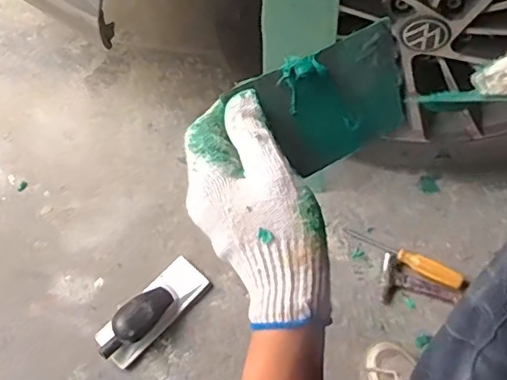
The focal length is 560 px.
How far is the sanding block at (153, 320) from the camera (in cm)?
92.0
